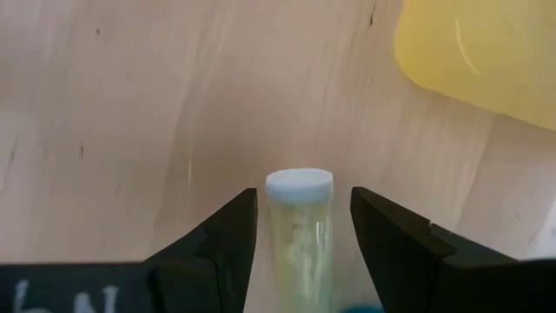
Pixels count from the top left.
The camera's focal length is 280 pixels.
I'm aiming for the yellow bin located at (475,44): left or right from here? I'd say right.
What's the along-axis gap between the gripper tips and the yellow bin located at (475,44)? Looks like 0.041 m.
vertical gripper-frame offset to the yellow bin located at (475,44)? Target offset 0.059 m up.
